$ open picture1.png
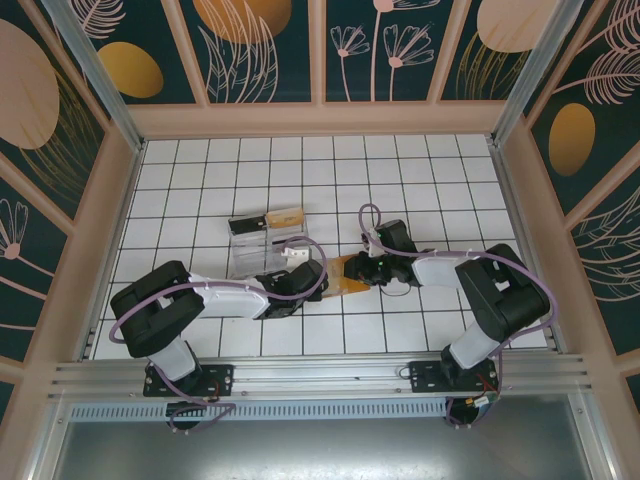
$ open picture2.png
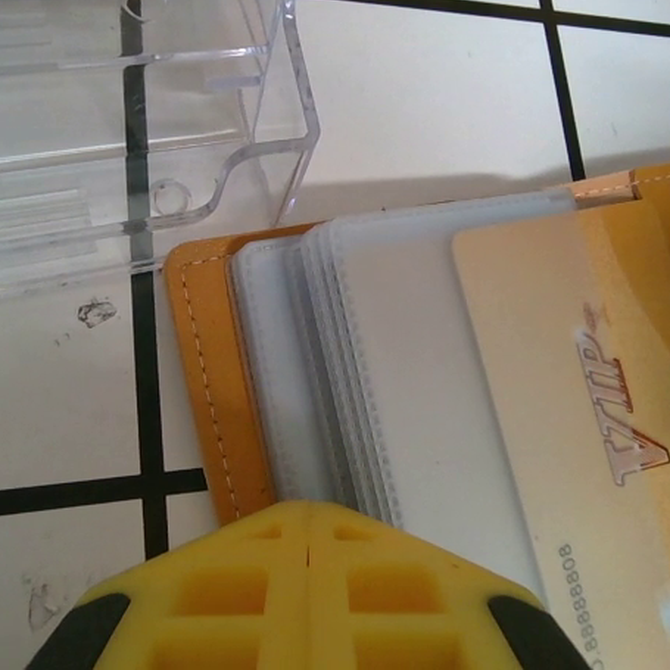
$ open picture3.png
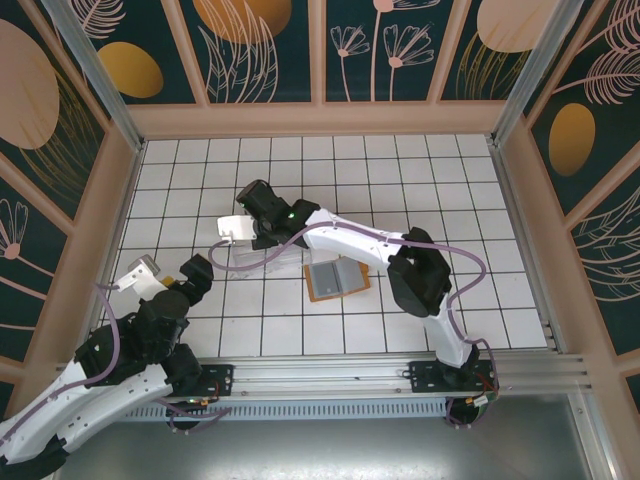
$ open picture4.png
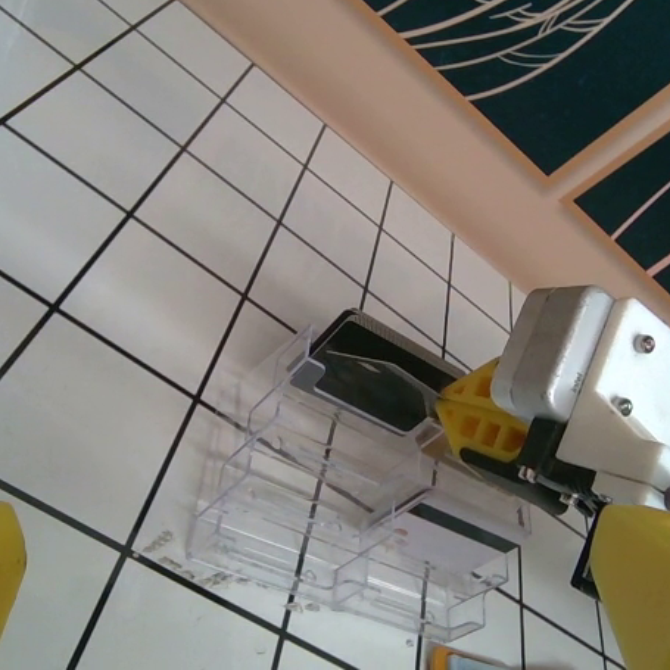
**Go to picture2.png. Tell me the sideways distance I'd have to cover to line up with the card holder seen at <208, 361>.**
About 1.7 cm left, I think.

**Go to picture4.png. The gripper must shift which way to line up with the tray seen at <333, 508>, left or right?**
The answer is right.

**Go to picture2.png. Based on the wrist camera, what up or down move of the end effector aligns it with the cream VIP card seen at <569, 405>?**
Around 1.2 cm up, I think.

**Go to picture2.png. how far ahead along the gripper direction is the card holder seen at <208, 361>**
Around 1.8 cm forward.

